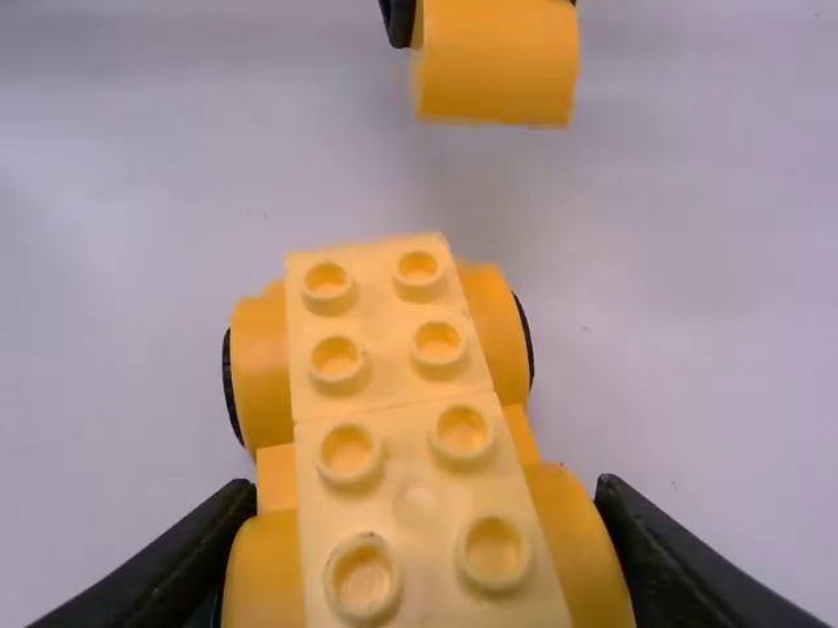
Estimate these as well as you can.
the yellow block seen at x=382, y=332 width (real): 3.2 centimetres
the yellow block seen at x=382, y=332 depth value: 9.0 centimetres
